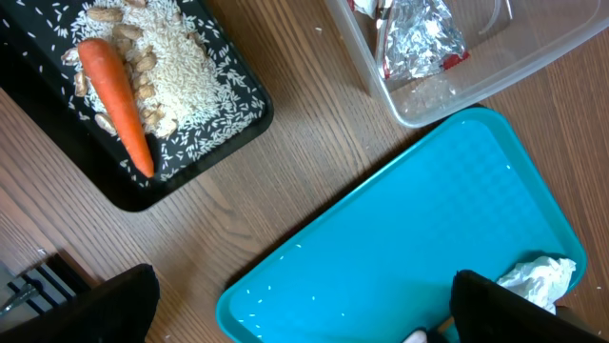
Operator: If the gripper drifted off the foil wrapper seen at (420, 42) and ended up over the carrot, which way did it drift, left or right?
Robot: Left.
Operator: If a line-scan sensor read this frame column by column starting from the right edge, which would it capture first, the carrot or the foil wrapper?
Robot: The foil wrapper.
